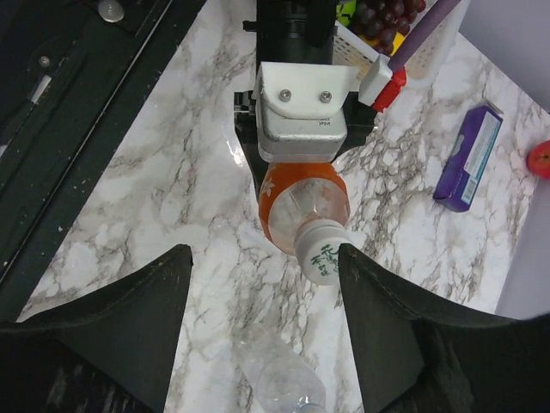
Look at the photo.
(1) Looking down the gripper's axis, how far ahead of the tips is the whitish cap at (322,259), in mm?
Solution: 9 millimetres
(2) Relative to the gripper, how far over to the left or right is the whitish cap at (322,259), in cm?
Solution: Right 2.9 centimetres
